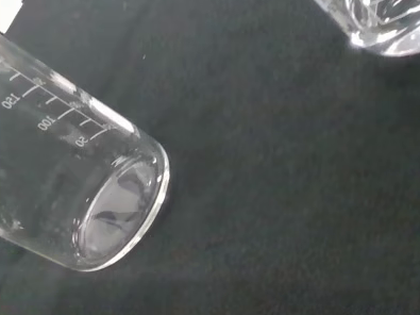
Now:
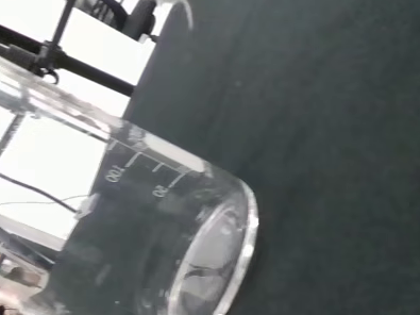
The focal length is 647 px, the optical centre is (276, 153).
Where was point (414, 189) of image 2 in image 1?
[300, 163]
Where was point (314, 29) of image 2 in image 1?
[220, 28]
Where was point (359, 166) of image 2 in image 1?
[260, 143]
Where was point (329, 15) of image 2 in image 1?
[234, 20]
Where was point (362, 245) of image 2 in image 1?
[260, 196]
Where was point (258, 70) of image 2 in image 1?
[164, 49]
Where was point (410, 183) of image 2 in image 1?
[298, 159]
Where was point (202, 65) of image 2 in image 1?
[98, 28]
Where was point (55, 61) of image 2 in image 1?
out of view
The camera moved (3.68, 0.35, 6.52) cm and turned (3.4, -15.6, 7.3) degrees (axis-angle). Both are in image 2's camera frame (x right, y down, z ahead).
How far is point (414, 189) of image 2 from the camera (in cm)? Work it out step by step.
In image 1: (300, 163)
Lens distortion: small
Without the rotation = (300, 163) rotated by (-3.4, 15.6, -7.3) degrees = (486, 188)
Shift in x = 486 - 414 = 72 px
Pixels from centre = 486 - 276 = 210 px
Depth = (focal length * move right - pixels from centre * move ahead) / shift = (647 * 3.68 - 210 * 6.52) / 72 = (2380.96 - 1369.2) / 72 = 1011.76 / 72 = 14.1 cm
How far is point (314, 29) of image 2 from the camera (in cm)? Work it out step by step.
In image 1: (220, 28)
Lens distortion: small
Without the rotation = (220, 28) rotated by (-3.4, 15.6, -7.3) degrees = (384, 63)
Shift in x = 384 - 314 = 70 px
Pixels from centre = 384 - 276 = 108 px
Depth = (focal length * move right - pixels from centre * move ahead) / shift = (647 * 3.68 - 108 * 6.52) / 70 = (2380.96 - 704.16) / 70 = 1676.8 / 70 = 24.0 cm
